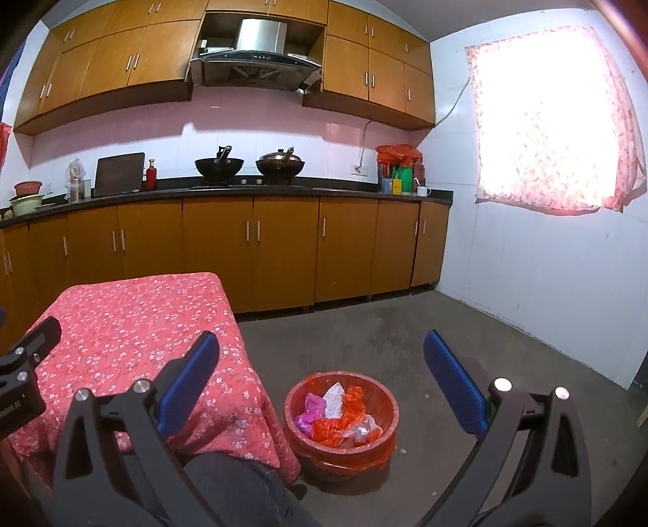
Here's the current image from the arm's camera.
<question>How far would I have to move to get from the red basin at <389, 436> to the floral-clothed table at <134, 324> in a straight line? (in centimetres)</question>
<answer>Around 58.9 centimetres.</answer>
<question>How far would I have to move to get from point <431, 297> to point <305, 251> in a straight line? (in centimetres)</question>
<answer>Around 111.9 centimetres.</answer>
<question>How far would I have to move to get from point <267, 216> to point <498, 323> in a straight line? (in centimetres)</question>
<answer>Around 168.9 centimetres.</answer>
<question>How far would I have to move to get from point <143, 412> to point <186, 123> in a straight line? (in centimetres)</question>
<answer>Around 193.8 centimetres.</answer>
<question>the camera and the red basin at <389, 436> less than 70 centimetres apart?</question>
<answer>Yes.</answer>
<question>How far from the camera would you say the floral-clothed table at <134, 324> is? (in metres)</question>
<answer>It's 0.390 metres away.</answer>
